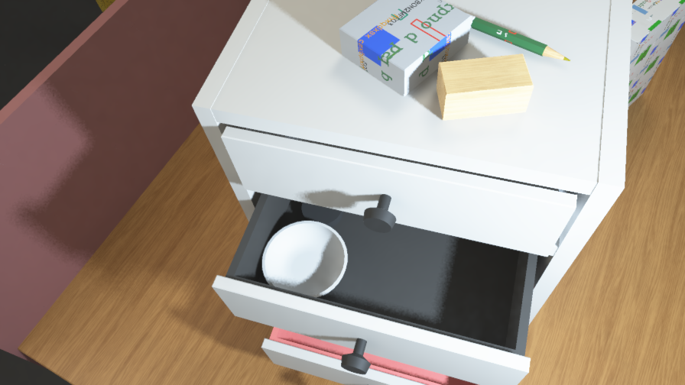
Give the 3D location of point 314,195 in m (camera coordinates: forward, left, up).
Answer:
(0.486, 0.025, -0.002)

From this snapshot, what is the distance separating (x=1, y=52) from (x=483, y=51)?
7.963 feet

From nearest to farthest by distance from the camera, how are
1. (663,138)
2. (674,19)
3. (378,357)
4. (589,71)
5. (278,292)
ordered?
(589,71) < (278,292) < (378,357) < (674,19) < (663,138)

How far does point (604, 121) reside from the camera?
0.398 metres

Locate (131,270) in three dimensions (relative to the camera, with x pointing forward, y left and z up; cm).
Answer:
(97.7, 38.8, -14.4)

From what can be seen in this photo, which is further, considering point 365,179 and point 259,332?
point 259,332

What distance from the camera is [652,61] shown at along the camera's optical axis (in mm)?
959

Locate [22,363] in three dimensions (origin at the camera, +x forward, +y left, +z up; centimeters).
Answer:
(153.4, 92.1, -49.2)

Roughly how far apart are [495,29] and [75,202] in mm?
767

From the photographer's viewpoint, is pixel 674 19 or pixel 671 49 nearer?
pixel 674 19

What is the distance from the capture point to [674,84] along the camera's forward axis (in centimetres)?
109.7

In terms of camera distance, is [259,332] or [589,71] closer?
[589,71]

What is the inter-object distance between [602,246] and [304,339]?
1.791 feet

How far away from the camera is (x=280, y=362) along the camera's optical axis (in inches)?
28.38

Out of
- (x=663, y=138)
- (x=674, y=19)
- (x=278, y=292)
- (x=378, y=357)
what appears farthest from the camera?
(x=663, y=138)

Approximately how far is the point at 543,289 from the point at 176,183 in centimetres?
76.4

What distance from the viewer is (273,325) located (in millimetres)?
547

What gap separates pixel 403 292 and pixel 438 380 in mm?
221

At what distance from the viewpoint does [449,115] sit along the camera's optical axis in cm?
40.7

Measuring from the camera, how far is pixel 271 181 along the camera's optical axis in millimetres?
488

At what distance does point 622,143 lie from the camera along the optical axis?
387 mm

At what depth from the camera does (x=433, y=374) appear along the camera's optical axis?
28.23 inches

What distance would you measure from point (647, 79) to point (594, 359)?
1.813 ft
